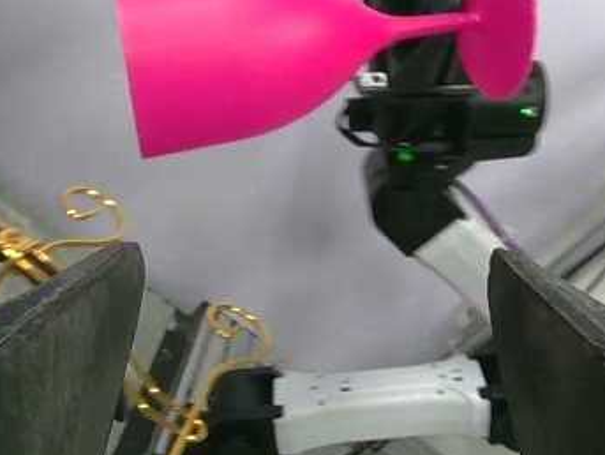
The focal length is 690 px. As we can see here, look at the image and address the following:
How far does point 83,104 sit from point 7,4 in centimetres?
14.4

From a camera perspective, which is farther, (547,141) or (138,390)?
(547,141)

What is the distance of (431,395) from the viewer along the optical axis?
610 millimetres

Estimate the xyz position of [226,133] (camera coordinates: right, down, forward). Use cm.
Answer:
(-3.1, -3.9, 27.9)

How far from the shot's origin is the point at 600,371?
9.0 cm

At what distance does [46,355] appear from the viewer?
0.325ft

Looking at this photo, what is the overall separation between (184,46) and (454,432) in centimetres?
47.7

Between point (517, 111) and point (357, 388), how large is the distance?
294 millimetres

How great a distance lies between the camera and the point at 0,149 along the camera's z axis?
0.883 meters

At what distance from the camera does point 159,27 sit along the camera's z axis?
0.806 ft

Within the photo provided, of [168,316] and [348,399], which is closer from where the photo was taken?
[348,399]

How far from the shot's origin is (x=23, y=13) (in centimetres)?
80.4

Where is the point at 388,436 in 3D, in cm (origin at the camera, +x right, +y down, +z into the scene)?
(7.7, 18.5, 62.9)

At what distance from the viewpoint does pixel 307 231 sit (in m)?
0.913

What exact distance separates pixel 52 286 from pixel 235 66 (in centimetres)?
16.0

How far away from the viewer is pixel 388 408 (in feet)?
2.017

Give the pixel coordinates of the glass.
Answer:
(233, 52)

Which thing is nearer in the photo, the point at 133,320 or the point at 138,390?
the point at 133,320
